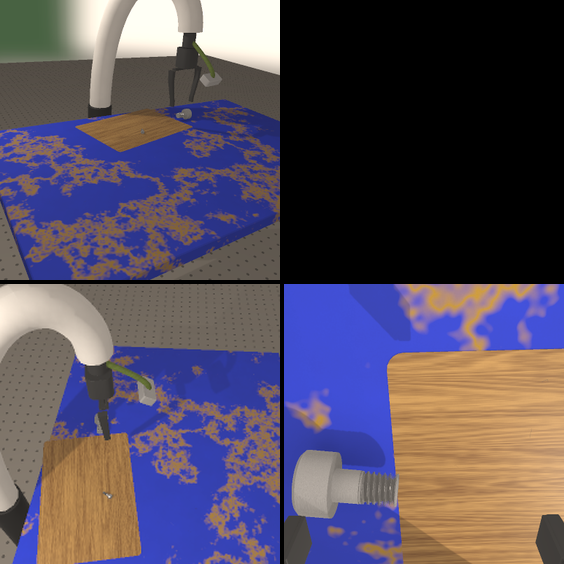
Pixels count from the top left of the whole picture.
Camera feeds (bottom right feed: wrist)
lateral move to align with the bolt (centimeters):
left: 4.8
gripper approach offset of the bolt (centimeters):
4.7
